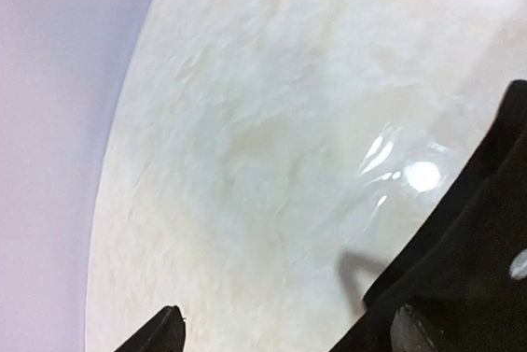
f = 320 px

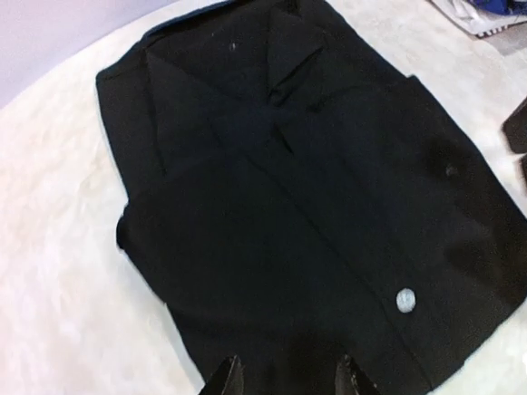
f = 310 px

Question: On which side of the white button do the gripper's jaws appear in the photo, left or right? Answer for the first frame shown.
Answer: Left.

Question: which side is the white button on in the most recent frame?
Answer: Right.

